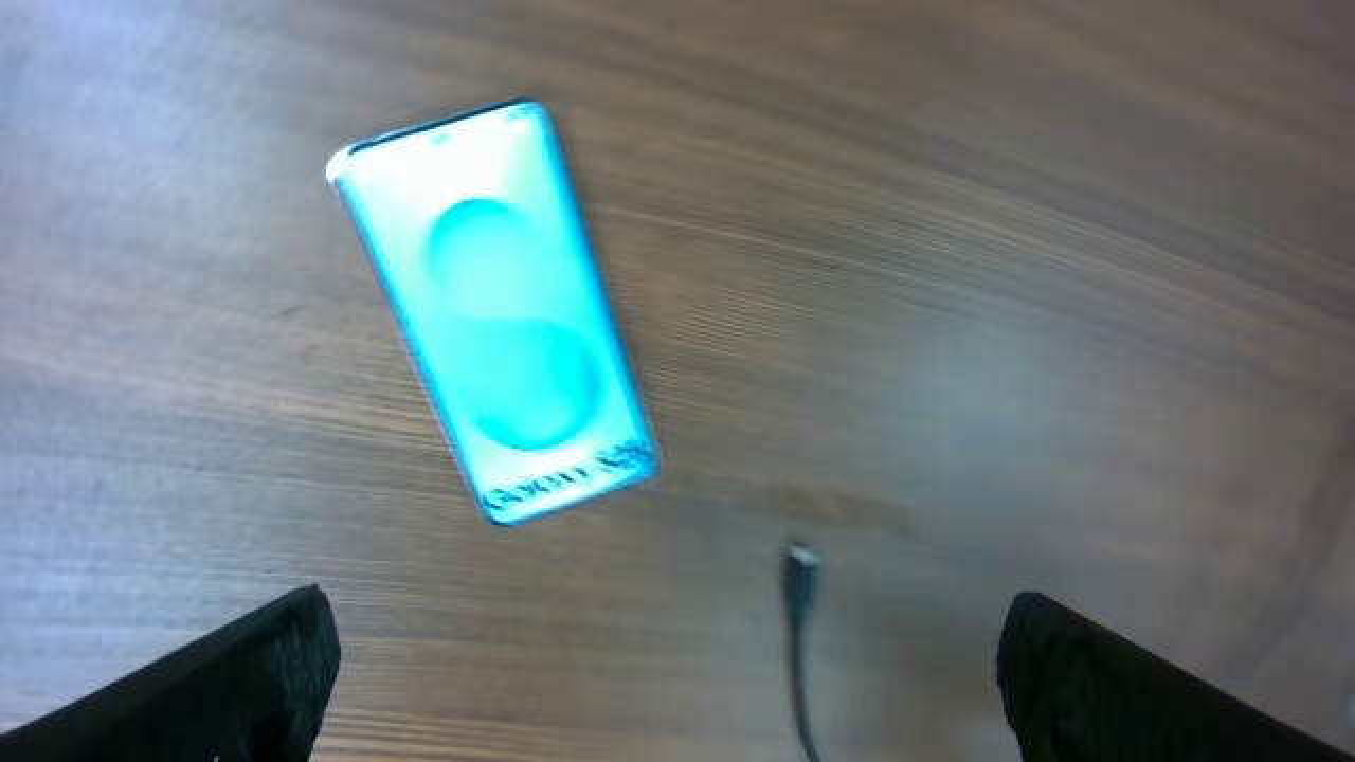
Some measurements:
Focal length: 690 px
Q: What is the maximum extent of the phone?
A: 146 millimetres
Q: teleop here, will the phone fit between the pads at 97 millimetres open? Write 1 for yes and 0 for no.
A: 1
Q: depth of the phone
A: 232 millimetres
